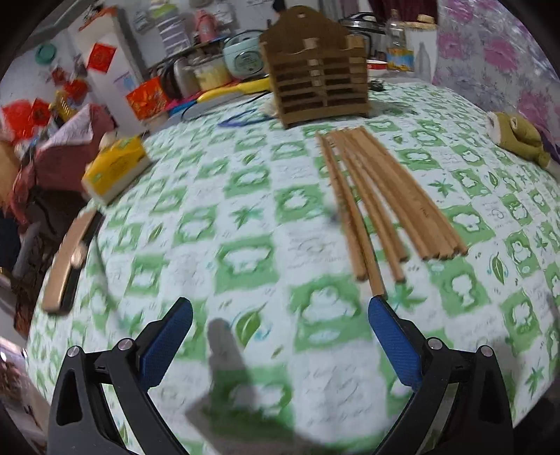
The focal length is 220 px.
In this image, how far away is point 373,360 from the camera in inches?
3.62

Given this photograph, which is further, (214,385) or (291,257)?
(291,257)

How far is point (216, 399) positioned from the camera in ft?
0.29

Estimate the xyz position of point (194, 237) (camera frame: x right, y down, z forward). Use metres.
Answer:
(-0.074, -0.001, 0.174)

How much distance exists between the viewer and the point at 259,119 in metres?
0.33

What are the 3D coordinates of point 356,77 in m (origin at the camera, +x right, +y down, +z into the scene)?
(0.109, -0.233, 0.232)

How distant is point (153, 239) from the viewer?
0.18 m

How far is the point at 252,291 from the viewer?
0.438 feet

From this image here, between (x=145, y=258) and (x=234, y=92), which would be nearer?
(x=145, y=258)

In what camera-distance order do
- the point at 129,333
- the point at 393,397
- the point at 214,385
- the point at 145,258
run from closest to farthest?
the point at 393,397, the point at 214,385, the point at 129,333, the point at 145,258

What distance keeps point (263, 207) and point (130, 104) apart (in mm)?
2130

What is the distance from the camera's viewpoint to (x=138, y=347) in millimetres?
63

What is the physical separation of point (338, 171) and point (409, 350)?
17.1cm

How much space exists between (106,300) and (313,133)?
303mm

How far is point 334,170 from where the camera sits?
0.20 m

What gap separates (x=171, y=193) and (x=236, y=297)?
0.17 m

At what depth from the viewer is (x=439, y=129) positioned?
0.23 meters
